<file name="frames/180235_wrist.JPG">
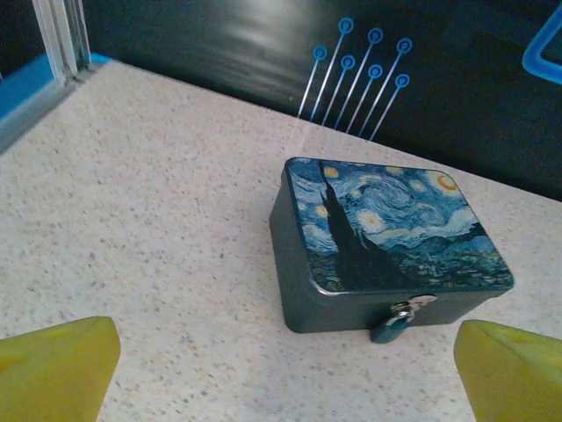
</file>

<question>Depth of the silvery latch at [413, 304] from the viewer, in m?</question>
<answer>0.253</answer>
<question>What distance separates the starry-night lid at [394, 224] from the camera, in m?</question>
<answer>0.273</answer>
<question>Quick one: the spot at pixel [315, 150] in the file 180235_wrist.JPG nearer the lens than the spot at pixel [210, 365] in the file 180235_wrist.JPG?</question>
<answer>No</answer>
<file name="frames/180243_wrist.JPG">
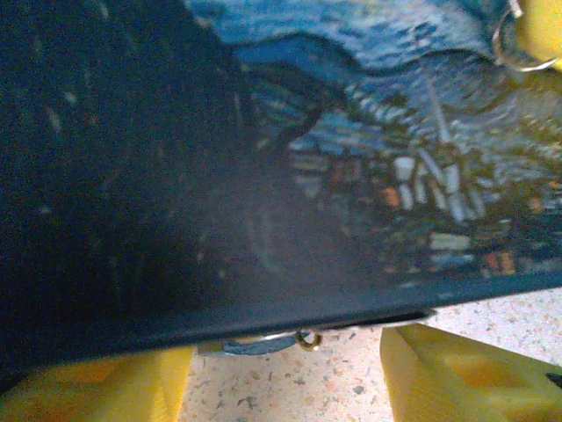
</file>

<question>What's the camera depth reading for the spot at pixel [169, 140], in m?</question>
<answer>0.035</answer>
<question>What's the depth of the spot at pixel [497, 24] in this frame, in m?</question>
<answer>0.077</answer>
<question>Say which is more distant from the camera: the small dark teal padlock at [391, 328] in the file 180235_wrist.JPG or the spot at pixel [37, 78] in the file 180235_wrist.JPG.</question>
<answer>spot at pixel [37, 78] in the file 180235_wrist.JPG</answer>
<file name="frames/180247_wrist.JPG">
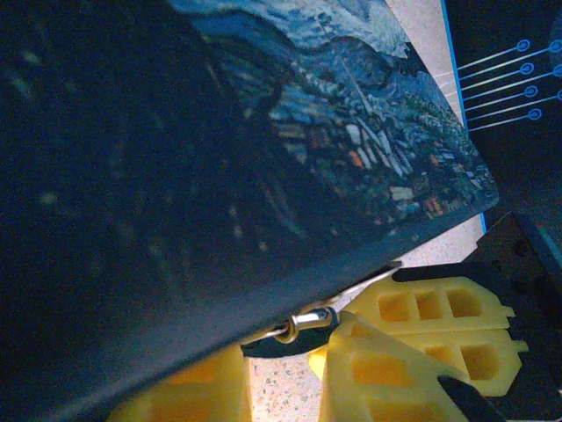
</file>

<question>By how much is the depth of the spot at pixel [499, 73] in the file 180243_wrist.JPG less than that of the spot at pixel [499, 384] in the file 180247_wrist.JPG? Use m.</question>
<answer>0.029</answer>
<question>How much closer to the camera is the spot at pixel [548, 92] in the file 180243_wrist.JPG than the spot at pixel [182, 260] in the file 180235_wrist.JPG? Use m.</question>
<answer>0.212</answer>
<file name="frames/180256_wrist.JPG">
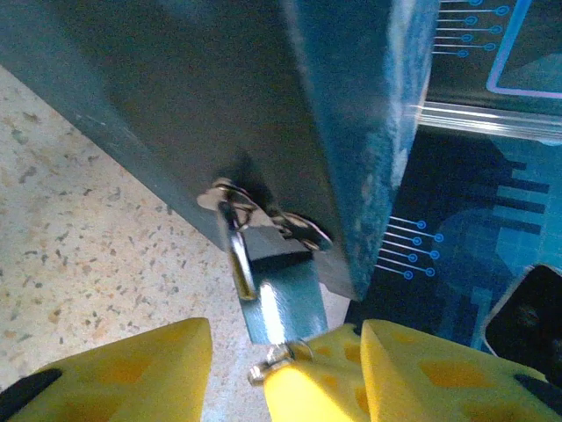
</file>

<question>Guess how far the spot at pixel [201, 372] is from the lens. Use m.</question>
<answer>0.084</answer>
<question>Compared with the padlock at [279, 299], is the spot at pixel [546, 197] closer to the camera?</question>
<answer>No</answer>
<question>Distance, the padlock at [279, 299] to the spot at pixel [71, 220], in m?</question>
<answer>0.064</answer>
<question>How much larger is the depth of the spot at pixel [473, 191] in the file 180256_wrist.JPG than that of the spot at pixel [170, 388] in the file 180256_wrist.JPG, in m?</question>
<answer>0.653</answer>
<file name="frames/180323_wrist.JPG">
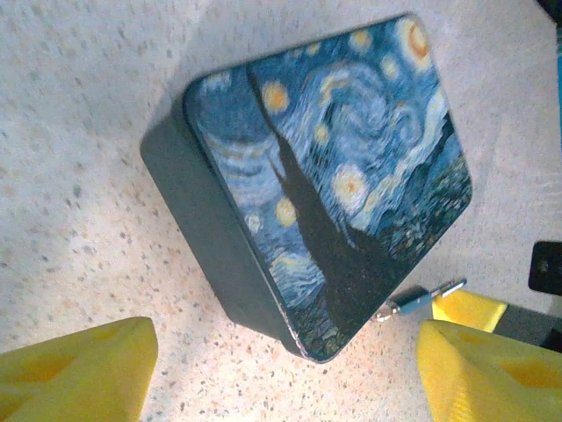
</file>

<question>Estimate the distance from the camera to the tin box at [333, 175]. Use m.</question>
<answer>0.157</answer>
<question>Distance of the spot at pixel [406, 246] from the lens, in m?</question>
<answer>0.185</answer>
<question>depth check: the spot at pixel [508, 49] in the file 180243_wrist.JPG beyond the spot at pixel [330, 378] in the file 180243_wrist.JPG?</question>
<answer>No</answer>
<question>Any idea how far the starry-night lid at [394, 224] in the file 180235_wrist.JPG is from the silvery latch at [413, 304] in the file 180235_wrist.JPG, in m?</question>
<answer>0.062</answer>
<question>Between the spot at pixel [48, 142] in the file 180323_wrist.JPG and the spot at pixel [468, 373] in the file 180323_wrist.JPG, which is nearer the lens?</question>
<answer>spot at pixel [468, 373] in the file 180323_wrist.JPG</answer>
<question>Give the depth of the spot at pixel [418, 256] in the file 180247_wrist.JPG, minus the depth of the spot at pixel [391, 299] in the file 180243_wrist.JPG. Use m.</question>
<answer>0.301</answer>
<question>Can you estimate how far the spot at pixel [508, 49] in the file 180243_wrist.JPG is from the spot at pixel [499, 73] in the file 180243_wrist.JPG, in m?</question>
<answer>0.008</answer>
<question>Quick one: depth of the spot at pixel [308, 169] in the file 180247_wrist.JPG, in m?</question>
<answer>0.066</answer>
